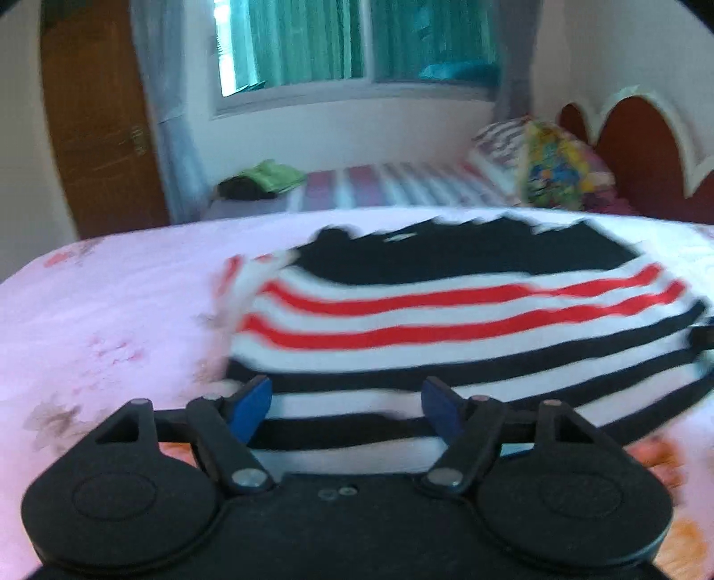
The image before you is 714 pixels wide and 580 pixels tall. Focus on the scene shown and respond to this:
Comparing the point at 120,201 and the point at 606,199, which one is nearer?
the point at 606,199

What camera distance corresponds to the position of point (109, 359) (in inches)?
8.07

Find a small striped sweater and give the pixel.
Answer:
(447, 322)

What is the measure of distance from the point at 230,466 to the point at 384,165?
1737 mm

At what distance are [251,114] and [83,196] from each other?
123.2cm

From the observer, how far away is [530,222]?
1.152 feet

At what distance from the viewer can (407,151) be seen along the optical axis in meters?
1.625

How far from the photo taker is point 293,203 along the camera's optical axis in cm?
123.1

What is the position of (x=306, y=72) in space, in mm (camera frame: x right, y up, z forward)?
(-232, 1219, 1431)

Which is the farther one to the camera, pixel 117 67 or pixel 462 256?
pixel 117 67

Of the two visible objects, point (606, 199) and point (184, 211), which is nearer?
point (606, 199)

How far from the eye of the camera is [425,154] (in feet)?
5.372

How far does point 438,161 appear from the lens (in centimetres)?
165.5

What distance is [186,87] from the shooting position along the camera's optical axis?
129.1cm

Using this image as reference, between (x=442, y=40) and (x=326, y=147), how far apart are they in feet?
3.083

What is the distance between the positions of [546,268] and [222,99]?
176.7 centimetres

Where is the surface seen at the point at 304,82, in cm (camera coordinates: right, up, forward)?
(-24.3, 115.3, 143.5)

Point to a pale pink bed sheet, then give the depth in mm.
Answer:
[112,303], 272 mm

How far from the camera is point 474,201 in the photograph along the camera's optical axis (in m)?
1.163
